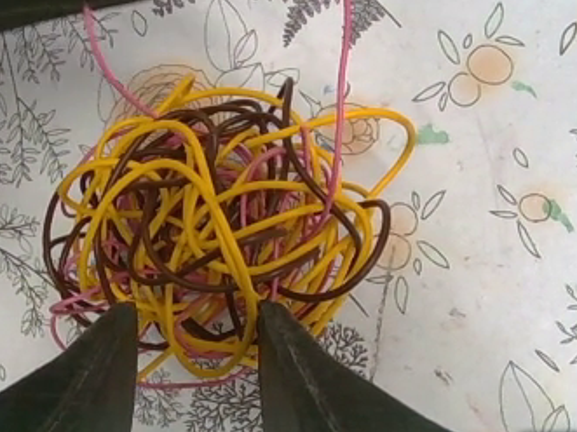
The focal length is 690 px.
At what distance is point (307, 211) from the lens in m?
0.164

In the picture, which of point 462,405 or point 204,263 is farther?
point 462,405

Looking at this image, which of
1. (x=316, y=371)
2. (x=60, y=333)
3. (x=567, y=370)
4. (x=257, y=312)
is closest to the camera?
(x=316, y=371)

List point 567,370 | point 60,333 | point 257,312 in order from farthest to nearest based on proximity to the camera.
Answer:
point 60,333
point 567,370
point 257,312

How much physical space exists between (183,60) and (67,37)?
1.71 inches

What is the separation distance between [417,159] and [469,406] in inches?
2.85

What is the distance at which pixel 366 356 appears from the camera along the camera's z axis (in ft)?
0.674

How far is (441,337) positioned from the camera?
0.666ft

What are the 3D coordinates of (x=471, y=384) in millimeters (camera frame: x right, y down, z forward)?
(51, 48, 201)

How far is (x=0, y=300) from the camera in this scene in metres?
0.224

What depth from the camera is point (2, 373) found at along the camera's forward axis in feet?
0.727

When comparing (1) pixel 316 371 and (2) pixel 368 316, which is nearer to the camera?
(1) pixel 316 371

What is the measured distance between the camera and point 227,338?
7.29 inches

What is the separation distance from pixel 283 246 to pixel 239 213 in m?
0.014

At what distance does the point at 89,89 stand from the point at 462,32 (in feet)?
0.390

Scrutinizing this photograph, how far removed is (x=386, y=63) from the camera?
0.693ft

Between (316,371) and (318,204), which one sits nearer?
(316,371)

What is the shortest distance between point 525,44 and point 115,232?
0.420 ft

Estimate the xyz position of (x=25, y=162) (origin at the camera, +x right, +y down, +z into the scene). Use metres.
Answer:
(-0.090, -0.018, 0.226)

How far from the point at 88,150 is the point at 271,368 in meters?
0.131

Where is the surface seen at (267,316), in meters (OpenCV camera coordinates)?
(-0.004, 0.020, 0.134)

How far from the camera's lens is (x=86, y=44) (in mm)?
226

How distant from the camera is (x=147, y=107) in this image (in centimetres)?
22.1
